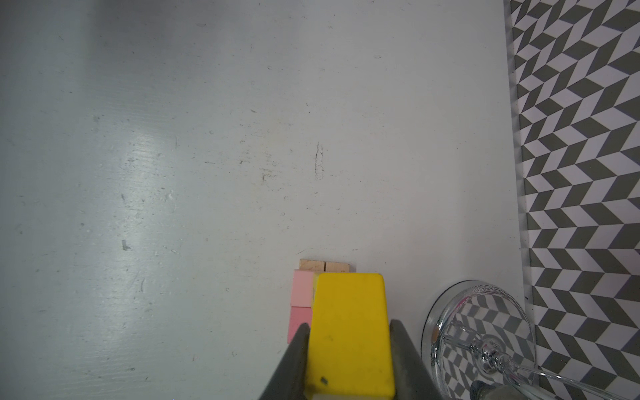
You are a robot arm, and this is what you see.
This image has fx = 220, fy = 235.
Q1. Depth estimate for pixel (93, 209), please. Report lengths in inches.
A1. 7.9

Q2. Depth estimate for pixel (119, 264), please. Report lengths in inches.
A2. 7.8

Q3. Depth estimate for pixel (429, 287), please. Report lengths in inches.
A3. 10.7

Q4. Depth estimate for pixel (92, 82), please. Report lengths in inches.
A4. 8.4

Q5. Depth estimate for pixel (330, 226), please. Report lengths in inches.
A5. 9.9

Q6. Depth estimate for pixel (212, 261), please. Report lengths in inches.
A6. 8.5

